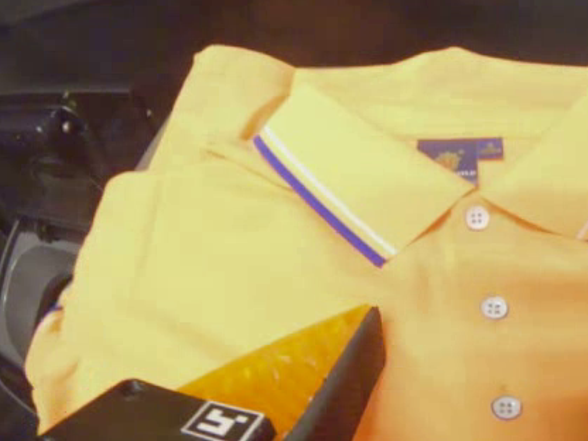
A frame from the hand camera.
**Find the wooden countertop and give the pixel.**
I'd need a view that shows the wooden countertop, and this one doesn't.

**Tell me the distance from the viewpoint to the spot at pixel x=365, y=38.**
Roughly 23.6 inches.

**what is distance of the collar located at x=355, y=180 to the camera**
Roughly 6.8 inches.

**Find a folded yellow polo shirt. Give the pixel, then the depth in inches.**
x=228, y=257, 6.8 inches

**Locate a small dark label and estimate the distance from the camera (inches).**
x=460, y=154, 6.7 inches

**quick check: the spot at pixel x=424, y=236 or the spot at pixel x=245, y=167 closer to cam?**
The spot at pixel x=424, y=236.

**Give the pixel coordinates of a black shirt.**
This image doesn't seem to have a black shirt in it.

